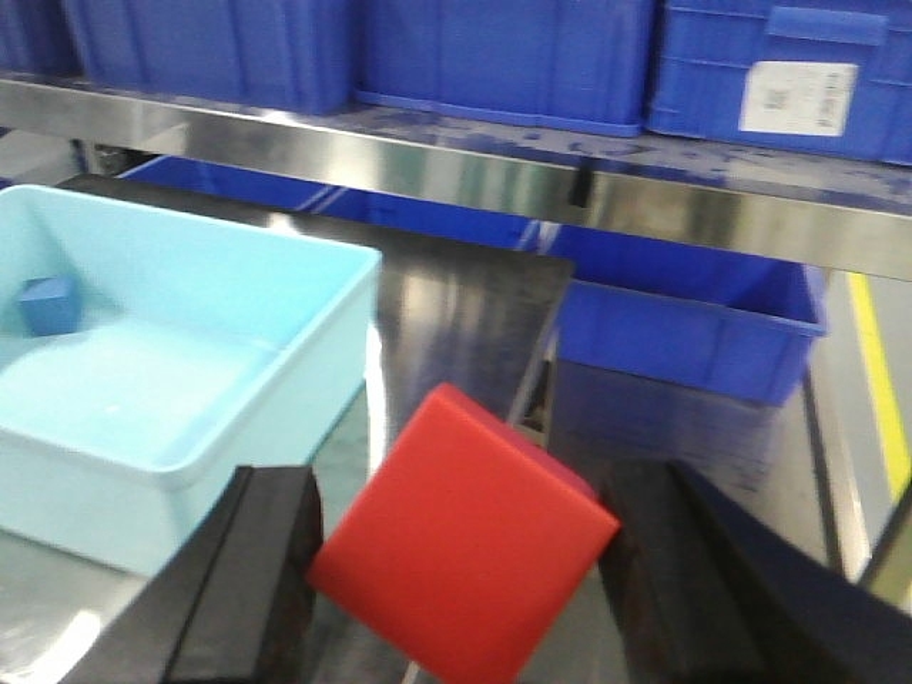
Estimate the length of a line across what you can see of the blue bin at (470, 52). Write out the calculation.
Real span ≈ 32.6 cm
Endpoints: (363, 42), (645, 69)
Span in pixels = sqrt((645 - 363)^2 + (69 - 42)^2) = 283 px
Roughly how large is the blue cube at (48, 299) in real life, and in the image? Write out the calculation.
Real span ≈ 4.5 cm
Endpoints: (47, 278), (52, 334)
Span in pixels = sqrt((52 - 47)^2 + (334 - 278)^2) = 56 px
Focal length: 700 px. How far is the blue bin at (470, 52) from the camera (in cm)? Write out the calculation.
Distance = focal length * real span / span in pixels = 700 * 32.6 / 283 = 80.6 cm
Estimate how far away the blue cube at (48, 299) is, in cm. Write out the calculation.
Distance = focal length * real span / span in pixels = 700 * 4.5 / 56 = 56.2 cm
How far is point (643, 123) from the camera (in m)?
0.807
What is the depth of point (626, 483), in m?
0.111
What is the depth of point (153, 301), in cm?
57.8
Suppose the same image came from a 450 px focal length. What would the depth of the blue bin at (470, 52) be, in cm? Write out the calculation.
Distance = focal length * real span / span in pixels = 450 * 32.6 / 283 = 51.8 cm
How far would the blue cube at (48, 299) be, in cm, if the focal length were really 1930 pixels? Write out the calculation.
Distance = focal length * real span / span in pixels = 1930 * 4.5 / 56 = 155.1 cm
